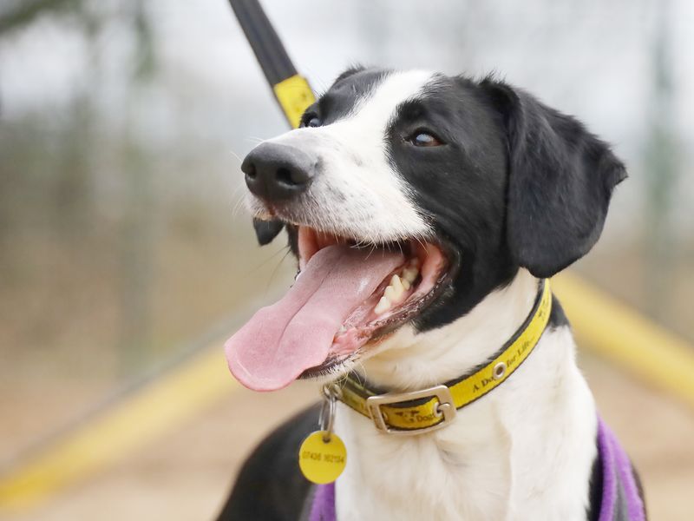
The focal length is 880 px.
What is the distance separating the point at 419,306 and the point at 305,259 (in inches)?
13.5

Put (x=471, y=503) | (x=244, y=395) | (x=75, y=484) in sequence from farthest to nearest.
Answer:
1. (x=244, y=395)
2. (x=75, y=484)
3. (x=471, y=503)

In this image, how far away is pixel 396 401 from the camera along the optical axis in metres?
1.91

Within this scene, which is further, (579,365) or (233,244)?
(233,244)

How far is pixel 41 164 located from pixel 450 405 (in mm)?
4645

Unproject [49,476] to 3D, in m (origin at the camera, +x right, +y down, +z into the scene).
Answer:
(-1.88, 1.36, 5.54)

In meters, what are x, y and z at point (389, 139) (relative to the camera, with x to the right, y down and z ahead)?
(0.10, -0.28, 2.03)

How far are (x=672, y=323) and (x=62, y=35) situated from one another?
4649mm

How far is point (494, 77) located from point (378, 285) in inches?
25.5

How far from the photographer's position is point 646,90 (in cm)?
595

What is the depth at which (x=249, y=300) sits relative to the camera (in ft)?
20.5

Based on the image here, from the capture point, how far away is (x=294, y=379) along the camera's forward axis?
177cm

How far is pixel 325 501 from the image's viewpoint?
6.70 feet

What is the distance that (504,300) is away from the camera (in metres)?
2.02

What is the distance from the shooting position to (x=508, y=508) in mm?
1890

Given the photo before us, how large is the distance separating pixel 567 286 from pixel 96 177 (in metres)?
3.32

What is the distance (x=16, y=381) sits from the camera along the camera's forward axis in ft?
20.0

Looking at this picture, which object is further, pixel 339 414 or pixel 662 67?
pixel 662 67

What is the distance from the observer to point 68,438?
5695 millimetres

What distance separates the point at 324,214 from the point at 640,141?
4752mm

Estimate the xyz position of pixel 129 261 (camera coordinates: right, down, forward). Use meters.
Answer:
(-1.48, 0.01, 5.99)

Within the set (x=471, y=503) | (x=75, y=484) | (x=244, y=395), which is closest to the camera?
(x=471, y=503)

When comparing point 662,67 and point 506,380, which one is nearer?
point 506,380
